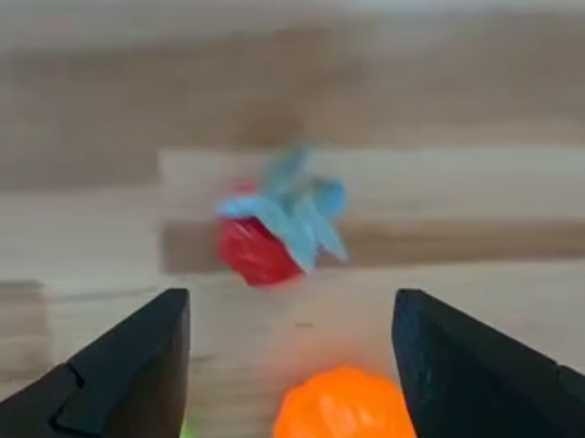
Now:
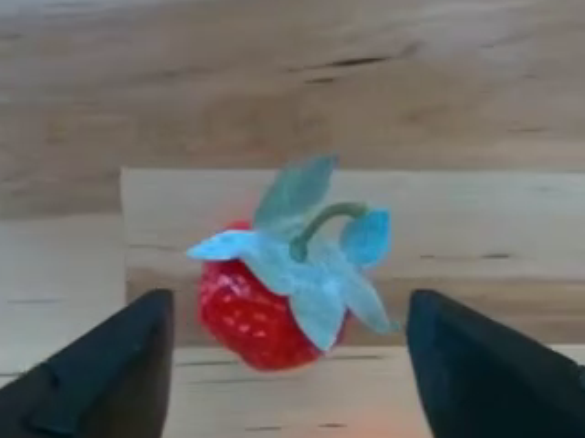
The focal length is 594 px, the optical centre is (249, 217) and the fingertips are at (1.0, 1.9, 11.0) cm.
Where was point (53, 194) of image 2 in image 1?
[110, 172]
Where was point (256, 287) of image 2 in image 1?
[260, 233]
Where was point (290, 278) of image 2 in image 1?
[283, 226]
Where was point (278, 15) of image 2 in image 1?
[271, 49]
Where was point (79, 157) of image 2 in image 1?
[129, 147]
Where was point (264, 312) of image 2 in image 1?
[264, 249]
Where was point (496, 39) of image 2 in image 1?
[417, 62]
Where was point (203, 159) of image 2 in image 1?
[216, 145]
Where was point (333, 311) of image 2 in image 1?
[311, 245]
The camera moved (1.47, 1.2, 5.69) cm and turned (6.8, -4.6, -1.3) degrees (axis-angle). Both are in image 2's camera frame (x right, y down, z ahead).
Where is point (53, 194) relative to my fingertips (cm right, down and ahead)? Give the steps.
In image 1: (110, 172)
Lens distortion: small
Without the rotation = (110, 172) rotated by (-6.8, 4.6, 1.3) degrees = (160, 240)
Parallax in x = 160 − 53 = 107 px
Pixels from centre = 160 − 249 = -89 px
Depth = (focal length × move right − pixels from centre × move ahead) ÷ parallax = (594 × 1.47 − (-89) × 5.69) ÷ 107 = (873.18 − (-506.41)) ÷ 107 = 1379.59 ÷ 107 = 12.9 cm
Right of the camera = (x − centre x) × depth ÷ focal length = (53 − 249) × 12.9 ÷ 594 = -4.3 cm
Down from the camera = (y − centre y) × depth ÷ focal length = (194 − 217) × 12.9 ÷ 594 = -0.5 cm
Offset = (right, down, depth) − fingertips = (-4.3, -0.5, 12.9) − (1.0, 1.9, 11.0) = (-5.3, -2.4, 1.9) cm
Is that point where the fingertips would close? no
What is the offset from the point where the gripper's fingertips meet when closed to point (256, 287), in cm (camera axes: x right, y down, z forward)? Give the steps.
In image 1: (260, 233)
Lens distortion: small
Without the rotation = (260, 233) rotated by (-6.8, 4.6, 1.3) degrees = (307, 305)
Parallax in x = 307 − 256 = 51 px
Pixels from centre = 307 − 249 = 58 px
Depth = (focal length × move right − pixels from centre × move ahead) ÷ parallax = (594 × 1.47 − 58 × 5.69) ÷ 51 = (873.18 − 330.02) ÷ 51 = 543.16 ÷ 51 = 10.7 cm
Right of the camera = (x − centre x) × depth ÷ focal length = (256 − 249) × 10.7 ÷ 594 = 0.1 cm
Down from the camera = (y − centre y) × depth ÷ focal length = (287 − 217) × 10.7 ÷ 594 = 1.3 cm
Offset = (right, down, depth) − fingertips = (0.1, 1.3, 10.7) − (1.0, 1.9, 11.0) = (-0.9, -0.6, -0.3) cm
Is that point where the fingertips would close? yes
